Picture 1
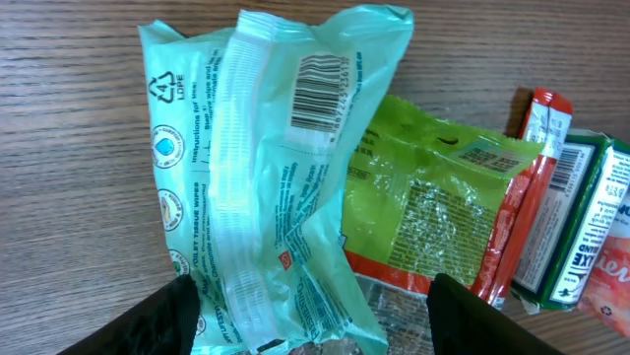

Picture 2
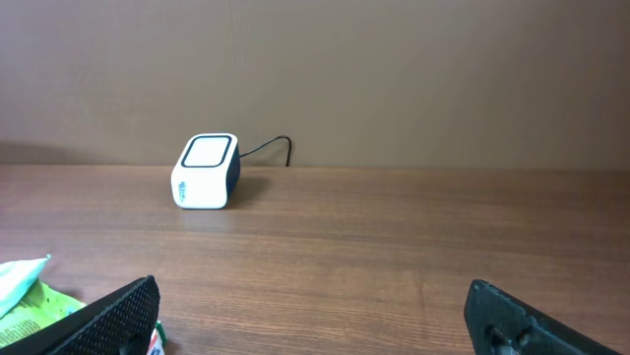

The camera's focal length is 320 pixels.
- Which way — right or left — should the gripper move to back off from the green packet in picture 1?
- Left.
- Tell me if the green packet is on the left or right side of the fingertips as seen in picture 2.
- Left.
